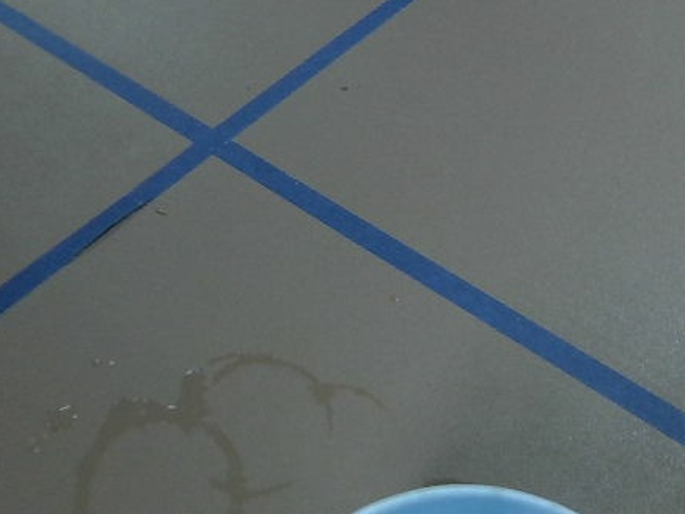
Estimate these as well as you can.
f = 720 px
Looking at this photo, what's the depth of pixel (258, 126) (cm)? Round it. 30cm from the camera.
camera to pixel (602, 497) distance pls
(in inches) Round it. About 8in from the camera.
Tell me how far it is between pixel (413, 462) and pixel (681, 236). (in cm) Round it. roughly 13cm
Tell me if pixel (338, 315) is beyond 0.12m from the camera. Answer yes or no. Yes
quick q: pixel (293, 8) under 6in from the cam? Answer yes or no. No
